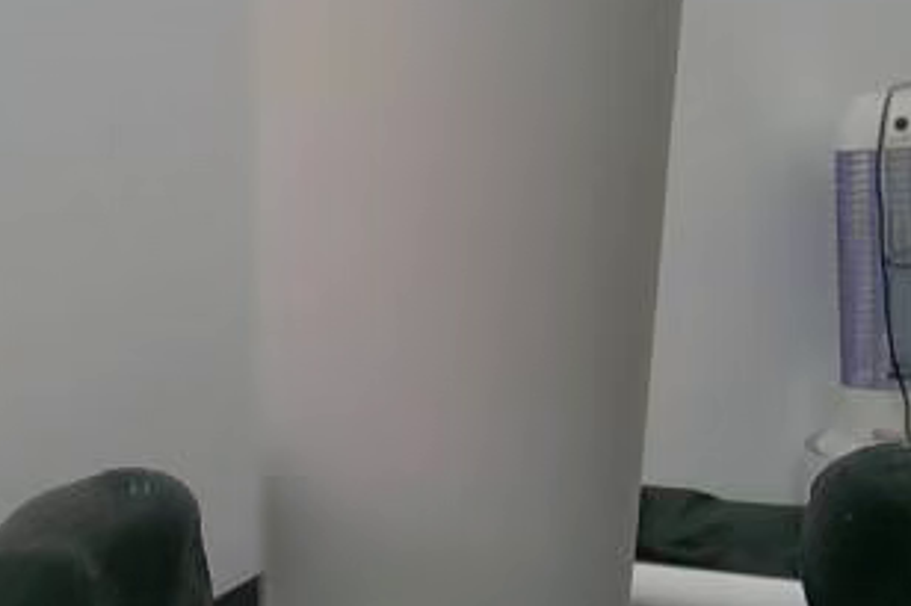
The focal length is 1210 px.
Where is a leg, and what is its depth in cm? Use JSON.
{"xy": [462, 459], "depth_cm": 9.4}
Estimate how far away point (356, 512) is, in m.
0.096
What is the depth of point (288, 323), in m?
0.096
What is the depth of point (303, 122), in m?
0.093
